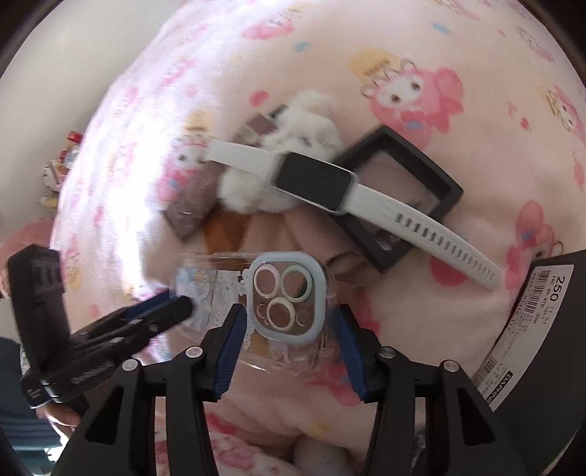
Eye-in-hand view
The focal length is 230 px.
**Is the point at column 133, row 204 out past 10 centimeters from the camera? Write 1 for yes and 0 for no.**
1

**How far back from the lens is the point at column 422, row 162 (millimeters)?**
Approximately 107 millimeters.

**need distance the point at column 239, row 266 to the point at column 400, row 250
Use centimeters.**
Approximately 9.2 centimeters.

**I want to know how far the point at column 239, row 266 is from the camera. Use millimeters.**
Approximately 134 millimeters.

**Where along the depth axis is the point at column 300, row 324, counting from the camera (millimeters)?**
Approximately 108 millimeters.

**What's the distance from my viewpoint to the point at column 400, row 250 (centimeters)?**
Approximately 10.1 centimeters.

